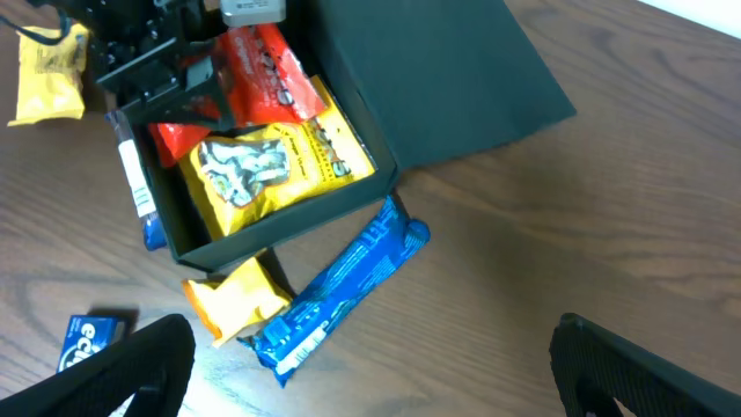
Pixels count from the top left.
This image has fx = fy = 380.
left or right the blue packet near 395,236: right
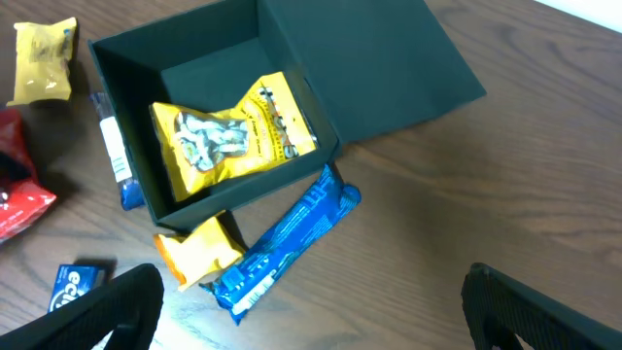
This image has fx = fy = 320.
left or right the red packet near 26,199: left
